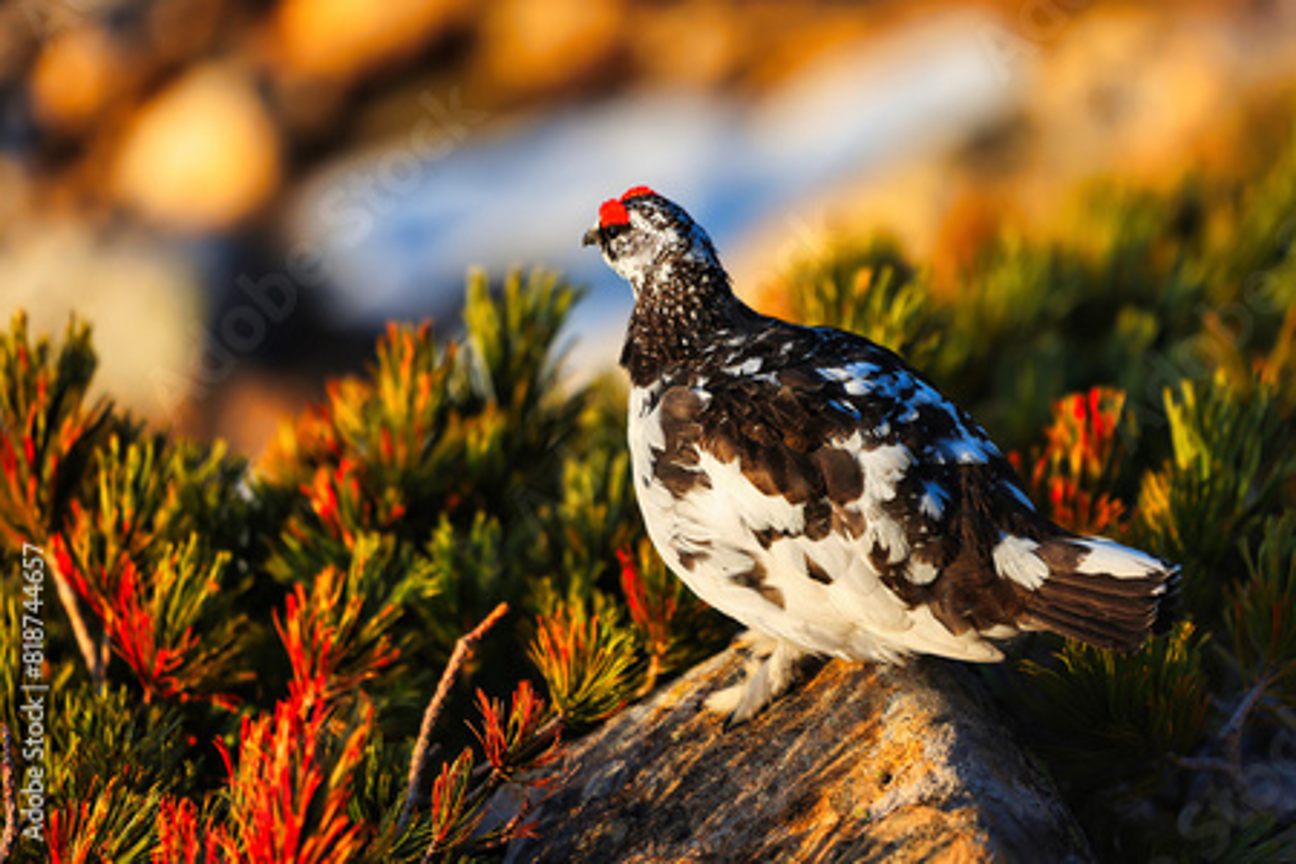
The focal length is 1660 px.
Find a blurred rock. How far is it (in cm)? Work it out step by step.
Position in the image: (200, 154)
Edges: (133, 208), (257, 99)
Size in the image = √((257 - 133)² + (208 - 99)²) = 165 px
True size ≈ 29.7 cm
Depth = focal length · true size / size in the image = 1660 · 29.7 / 165 = 298.8 cm
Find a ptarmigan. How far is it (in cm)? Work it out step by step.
Position in the image: (833, 482)
Edges: (586, 240), (1133, 649)
Size in the image = √((1133 - 586)² + (649 - 240)²) = 683 px
True size ≈ 32.2 cm
Depth = focal length · true size / size in the image = 1660 · 32.2 / 683 = 78.3 cm
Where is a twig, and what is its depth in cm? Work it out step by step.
Position in the image: (439, 707)
Edges: (401, 828), (499, 606)
Size in the image = √((499 - 401)² + (828 - 606)²) = 243 px
True size ≈ 10.2 cm
Depth = focal length · true size / size in the image = 1660 · 10.2 / 243 = 69.7 cm
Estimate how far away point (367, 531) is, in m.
0.899
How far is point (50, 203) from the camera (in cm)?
291.0
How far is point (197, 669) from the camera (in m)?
0.818
